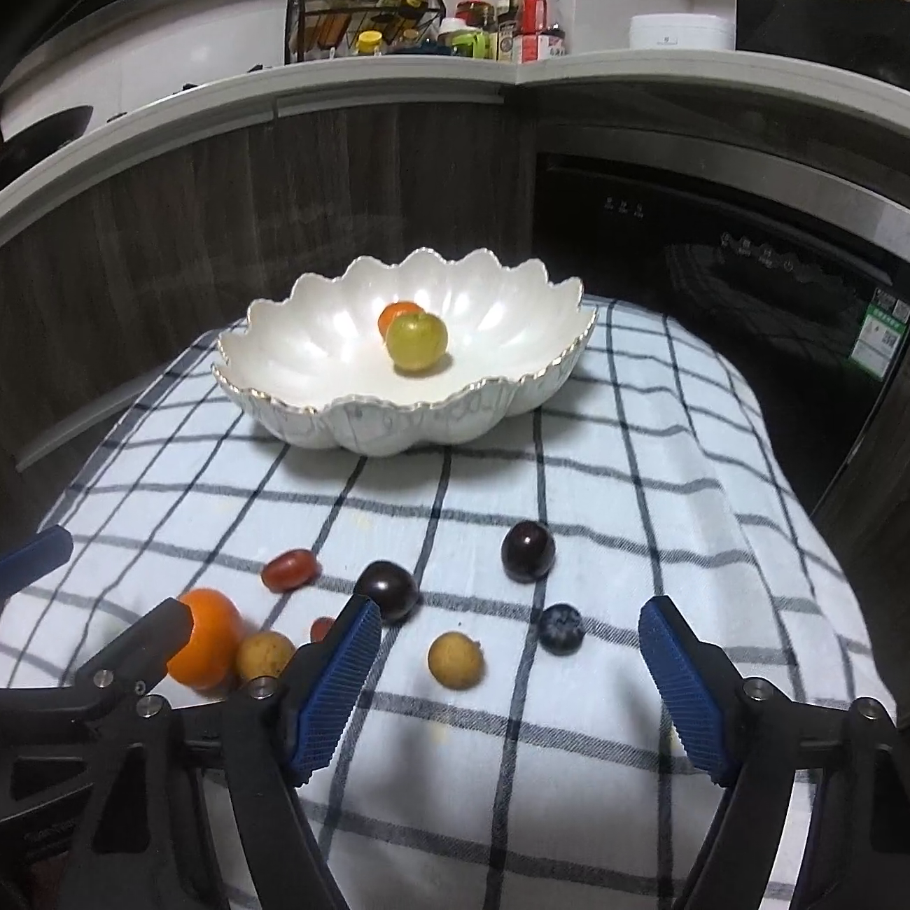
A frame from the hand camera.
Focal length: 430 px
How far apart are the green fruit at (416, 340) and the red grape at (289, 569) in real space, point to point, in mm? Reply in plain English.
distance from the green fruit at (416, 340) to the red grape at (289, 569) is roughly 189 millimetres

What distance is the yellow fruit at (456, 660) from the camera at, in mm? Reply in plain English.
The range from the camera to the yellow fruit at (456, 660) is 154 millimetres.

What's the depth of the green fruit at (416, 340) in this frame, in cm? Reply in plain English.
The camera sees the green fruit at (416, 340) at a depth of 30.1 centimetres.

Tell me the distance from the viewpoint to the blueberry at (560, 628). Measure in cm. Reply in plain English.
Along the camera's viewing axis, the blueberry at (560, 628) is 17.1 centimetres out.

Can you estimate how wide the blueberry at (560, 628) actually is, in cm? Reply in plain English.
The breadth of the blueberry at (560, 628) is about 1.9 centimetres.

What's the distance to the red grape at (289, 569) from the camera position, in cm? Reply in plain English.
The camera is separated from the red grape at (289, 569) by 18.7 centimetres.

